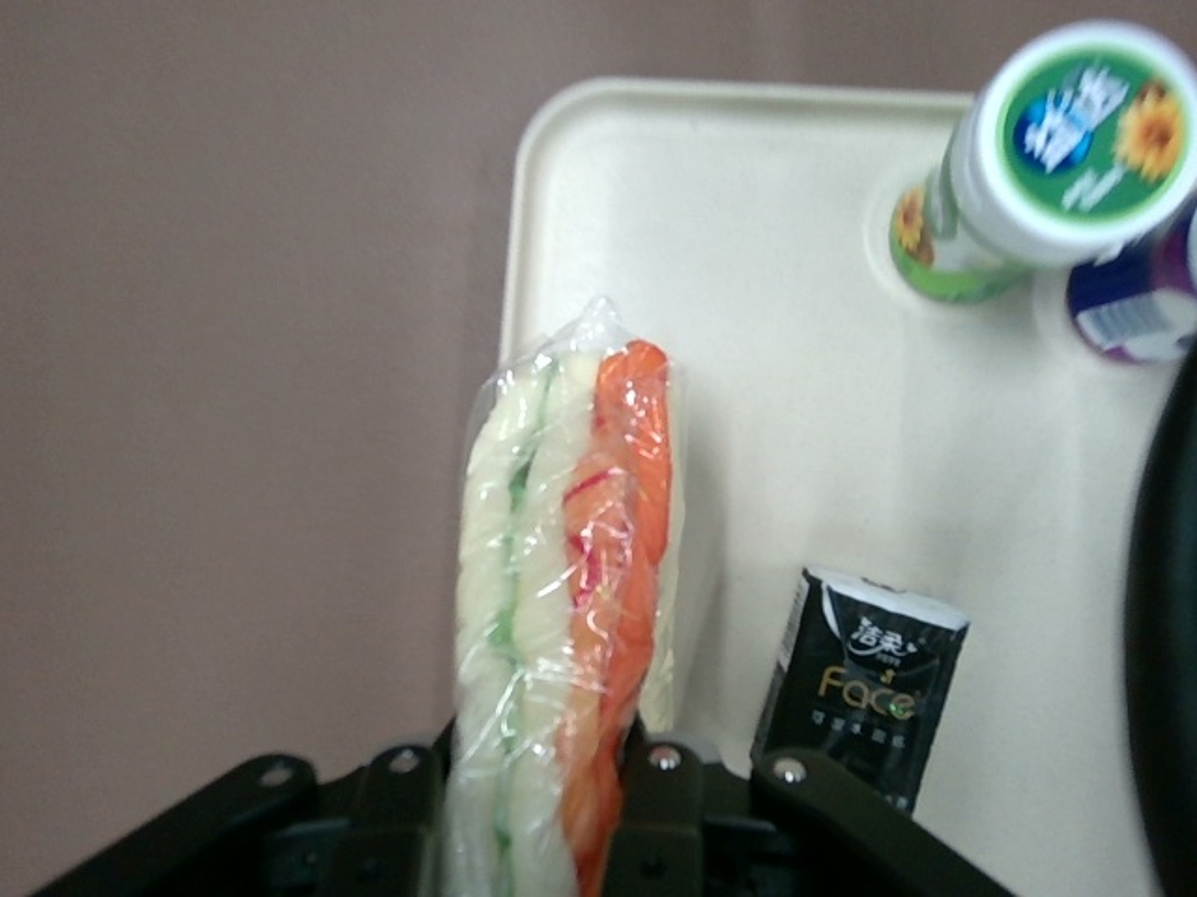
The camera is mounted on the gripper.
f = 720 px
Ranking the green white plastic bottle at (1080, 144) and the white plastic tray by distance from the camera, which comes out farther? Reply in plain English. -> I'd go with the white plastic tray.
